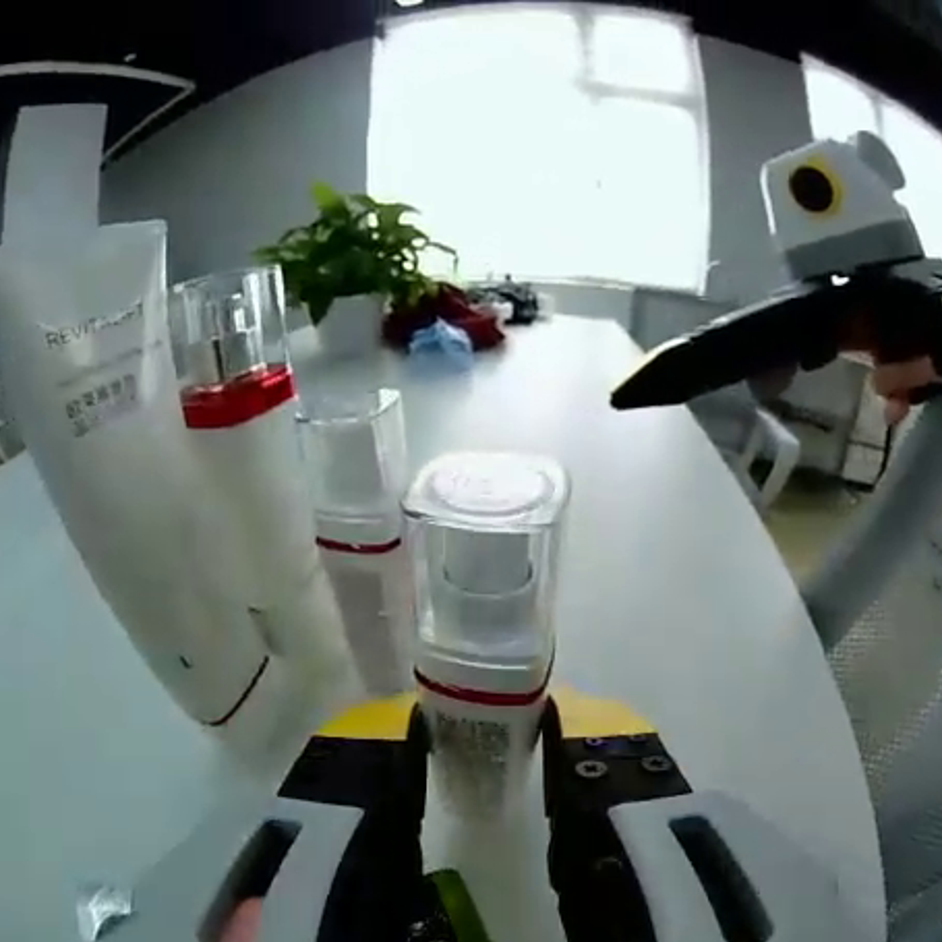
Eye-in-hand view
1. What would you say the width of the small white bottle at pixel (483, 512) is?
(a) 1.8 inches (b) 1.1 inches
b
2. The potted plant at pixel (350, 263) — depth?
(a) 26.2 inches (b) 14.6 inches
a
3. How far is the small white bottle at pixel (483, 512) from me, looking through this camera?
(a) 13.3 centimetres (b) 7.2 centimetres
b
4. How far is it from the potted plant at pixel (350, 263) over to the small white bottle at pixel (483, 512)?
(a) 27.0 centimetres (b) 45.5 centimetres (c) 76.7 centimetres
c
